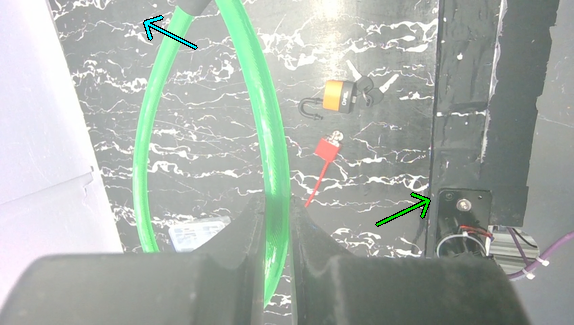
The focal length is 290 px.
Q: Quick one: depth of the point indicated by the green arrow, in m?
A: 0.455
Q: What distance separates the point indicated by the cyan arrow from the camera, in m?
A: 0.520
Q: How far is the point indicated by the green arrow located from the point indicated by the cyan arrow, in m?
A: 0.572
